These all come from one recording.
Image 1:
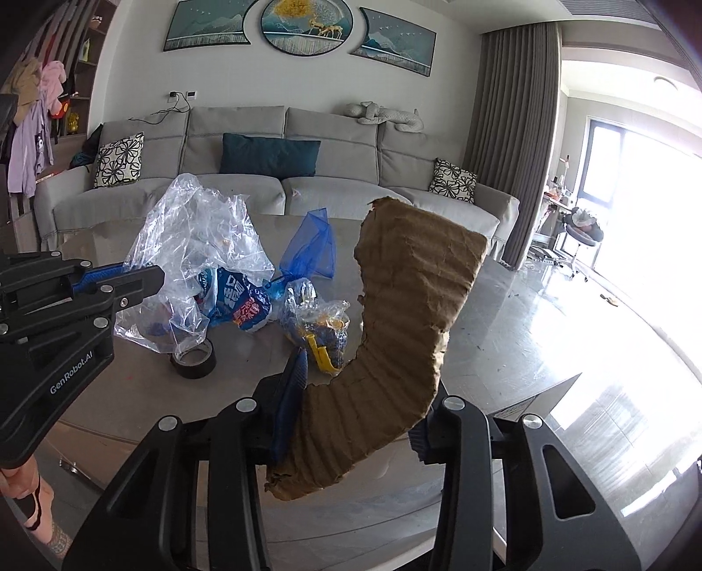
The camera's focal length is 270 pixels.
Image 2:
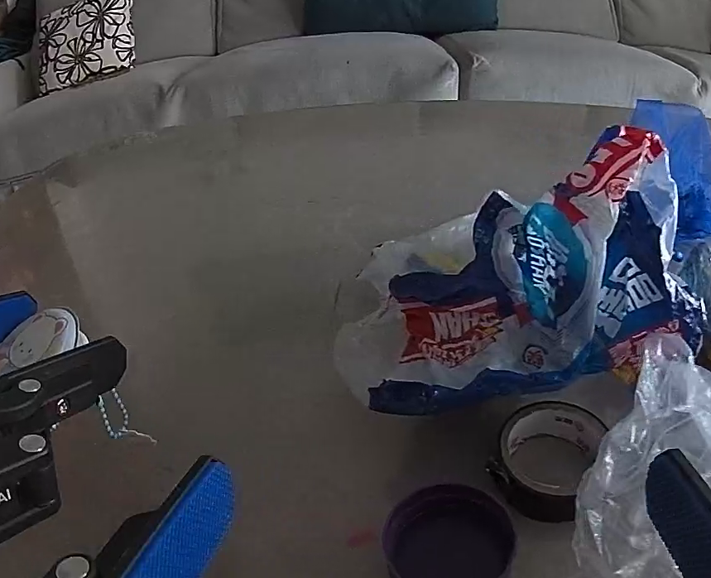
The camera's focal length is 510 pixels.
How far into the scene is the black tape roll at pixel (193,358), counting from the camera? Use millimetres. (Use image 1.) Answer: Looks like 245mm.
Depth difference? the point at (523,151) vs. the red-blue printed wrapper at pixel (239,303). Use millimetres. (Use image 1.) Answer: That's about 1387mm.
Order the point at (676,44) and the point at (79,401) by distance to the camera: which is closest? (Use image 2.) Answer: The nearer one is the point at (79,401).
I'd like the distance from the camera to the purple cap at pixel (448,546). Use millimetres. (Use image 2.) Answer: The depth is 157mm.
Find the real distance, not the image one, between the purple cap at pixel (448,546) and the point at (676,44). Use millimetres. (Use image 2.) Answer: Looks like 2040mm.
